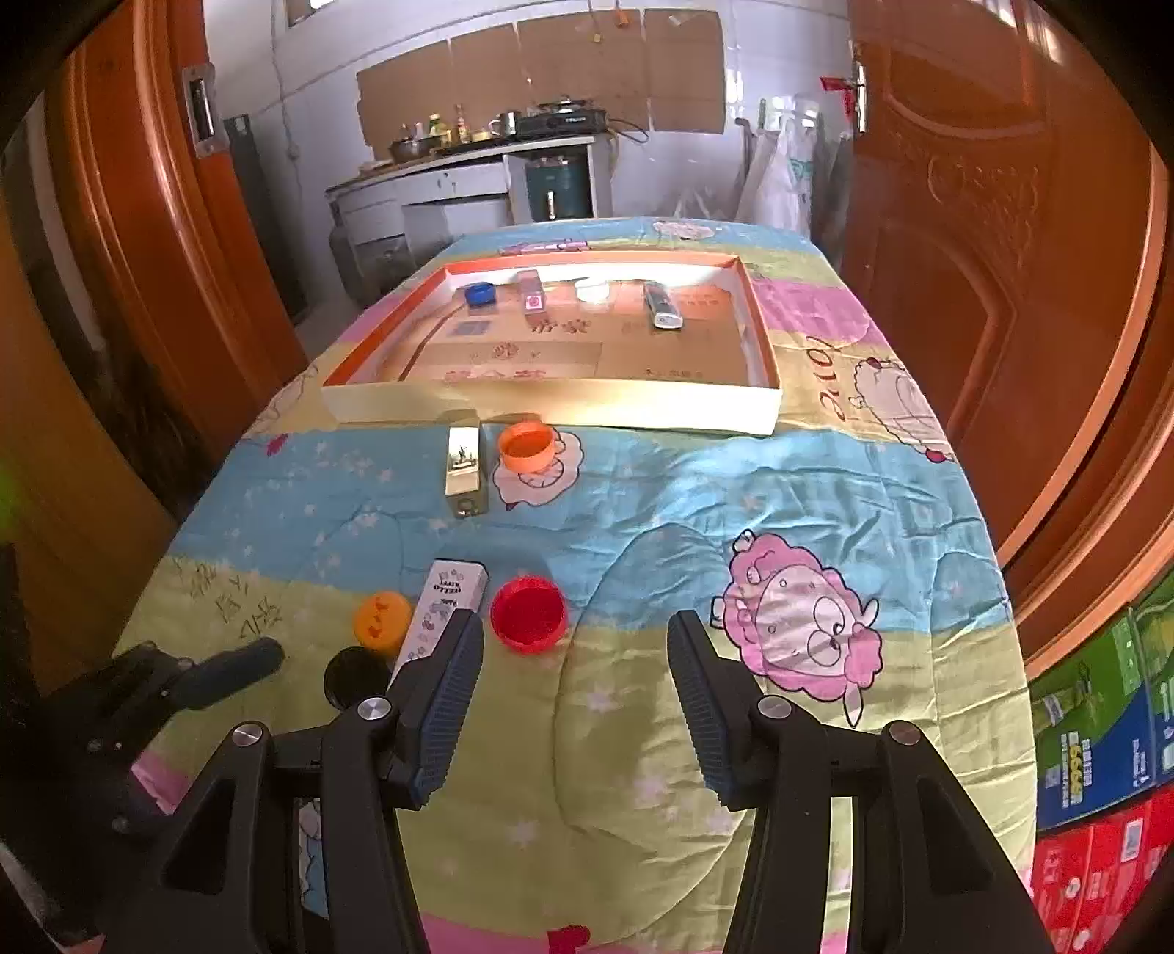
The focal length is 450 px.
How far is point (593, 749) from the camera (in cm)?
14.6
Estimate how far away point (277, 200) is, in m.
1.840
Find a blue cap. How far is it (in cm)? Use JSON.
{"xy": [478, 293], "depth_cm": 38.8}
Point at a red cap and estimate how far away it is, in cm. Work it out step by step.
Location: (527, 610)
Endpoints: (529, 576), (529, 653)
Span in pixels = 653 - 576 = 77 px
True span ≈ 3.1 cm
Depth = focal length × true span / span in pixels = 450 × 3.1 / 77 = 18.1 cm
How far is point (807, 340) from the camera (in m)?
0.312
